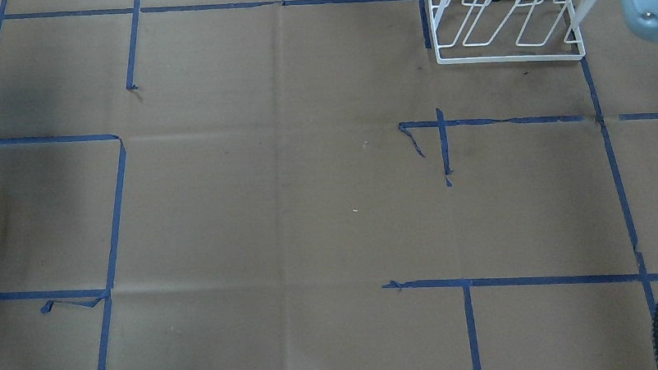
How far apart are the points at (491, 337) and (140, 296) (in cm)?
47.1
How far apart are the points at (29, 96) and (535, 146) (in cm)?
79.6
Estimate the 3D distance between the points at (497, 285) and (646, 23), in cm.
56.5
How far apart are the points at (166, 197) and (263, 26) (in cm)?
33.0
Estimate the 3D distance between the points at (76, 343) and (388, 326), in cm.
41.8
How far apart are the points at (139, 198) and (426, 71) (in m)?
0.49
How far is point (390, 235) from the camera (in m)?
0.81
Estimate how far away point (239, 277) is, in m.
0.80
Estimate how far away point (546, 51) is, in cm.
91.3
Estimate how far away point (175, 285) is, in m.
0.80
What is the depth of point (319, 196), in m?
0.84
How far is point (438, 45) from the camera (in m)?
0.92
